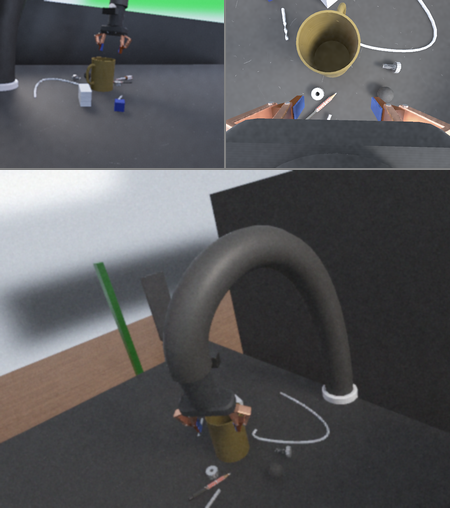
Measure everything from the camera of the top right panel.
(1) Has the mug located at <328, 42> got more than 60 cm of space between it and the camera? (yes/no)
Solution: no
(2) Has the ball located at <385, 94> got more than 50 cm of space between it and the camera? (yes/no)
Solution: no
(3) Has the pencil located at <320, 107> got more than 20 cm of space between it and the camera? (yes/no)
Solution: yes
